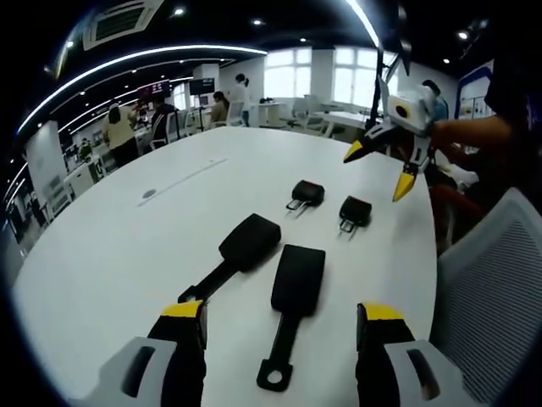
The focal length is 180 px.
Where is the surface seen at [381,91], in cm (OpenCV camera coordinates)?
(42.4, -52.8, 52.1)

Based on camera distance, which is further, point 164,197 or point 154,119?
point 154,119

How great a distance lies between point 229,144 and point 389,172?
565mm

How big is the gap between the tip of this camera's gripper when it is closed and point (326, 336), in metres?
0.081

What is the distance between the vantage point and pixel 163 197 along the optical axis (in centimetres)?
35.0

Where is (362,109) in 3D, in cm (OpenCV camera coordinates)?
(178.0, -231.5, 305.5)

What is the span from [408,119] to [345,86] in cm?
414.2

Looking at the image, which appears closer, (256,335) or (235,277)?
(256,335)

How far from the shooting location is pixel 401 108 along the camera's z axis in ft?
0.627

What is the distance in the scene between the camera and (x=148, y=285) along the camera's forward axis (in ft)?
0.598

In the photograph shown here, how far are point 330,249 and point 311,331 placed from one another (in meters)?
0.117

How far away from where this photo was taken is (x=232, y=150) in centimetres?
56.8

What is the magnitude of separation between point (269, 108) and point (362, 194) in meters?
4.183

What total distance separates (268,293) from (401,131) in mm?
331

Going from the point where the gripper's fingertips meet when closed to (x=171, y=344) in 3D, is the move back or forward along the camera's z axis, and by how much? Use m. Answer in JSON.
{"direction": "back", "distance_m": 0.062}

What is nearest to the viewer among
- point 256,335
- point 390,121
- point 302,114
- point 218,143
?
point 256,335

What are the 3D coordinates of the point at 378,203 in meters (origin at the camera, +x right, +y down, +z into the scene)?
(0.199, -0.028, 0.323)

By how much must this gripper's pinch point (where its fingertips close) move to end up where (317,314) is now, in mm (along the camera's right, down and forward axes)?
(36, 43, 53)

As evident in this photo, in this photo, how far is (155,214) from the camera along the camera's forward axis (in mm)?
301

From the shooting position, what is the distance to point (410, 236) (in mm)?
251

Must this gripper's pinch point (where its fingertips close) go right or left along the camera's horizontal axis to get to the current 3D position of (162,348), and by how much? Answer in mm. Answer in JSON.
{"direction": "left", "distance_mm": 54}

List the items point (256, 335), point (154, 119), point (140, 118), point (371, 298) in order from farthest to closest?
point (140, 118), point (154, 119), point (371, 298), point (256, 335)

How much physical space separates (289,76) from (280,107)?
0.942 meters

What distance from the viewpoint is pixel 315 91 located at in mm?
3468

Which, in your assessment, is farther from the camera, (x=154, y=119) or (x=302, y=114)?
(x=302, y=114)

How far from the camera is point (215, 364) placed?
12.2cm

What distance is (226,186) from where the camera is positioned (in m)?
0.370
